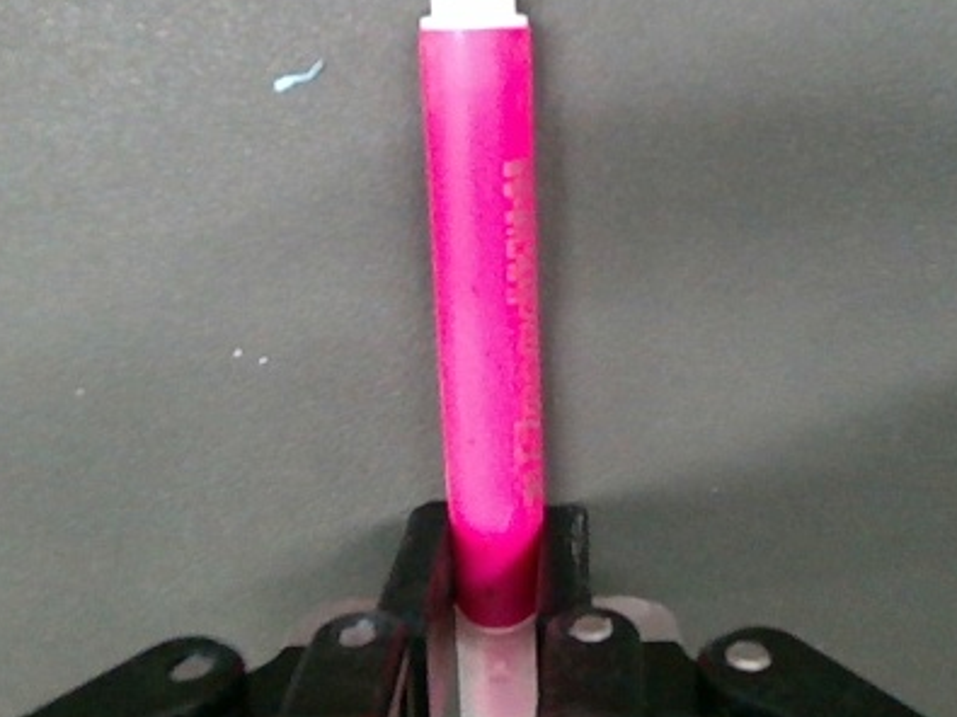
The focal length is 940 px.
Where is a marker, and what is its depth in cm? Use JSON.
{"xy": [473, 35], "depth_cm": 12.3}
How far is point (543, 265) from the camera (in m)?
0.149
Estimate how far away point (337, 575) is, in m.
0.161
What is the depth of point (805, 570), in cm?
16.0
